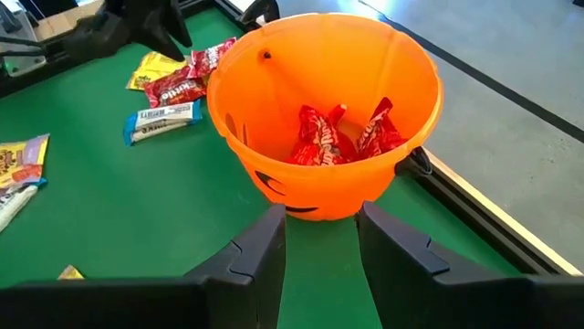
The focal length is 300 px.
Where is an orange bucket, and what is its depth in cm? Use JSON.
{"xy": [343, 60], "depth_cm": 30.3}
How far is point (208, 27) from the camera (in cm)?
50.2
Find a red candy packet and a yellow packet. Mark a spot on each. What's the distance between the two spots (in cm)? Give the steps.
Red candy packet: at (175, 90), depth ≈ 40.3 cm
Yellow packet: at (21, 153), depth ≈ 36.6 cm
Difference across the image ≈ 19.9 cm
Depth difference = 40.3 − 36.6 = 3.7 cm
Distance = √(difference across the image² + depth difference²) = √(19.9² + 3.7²) = 20.2 cm
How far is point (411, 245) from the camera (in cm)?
7.1
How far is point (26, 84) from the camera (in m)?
0.443
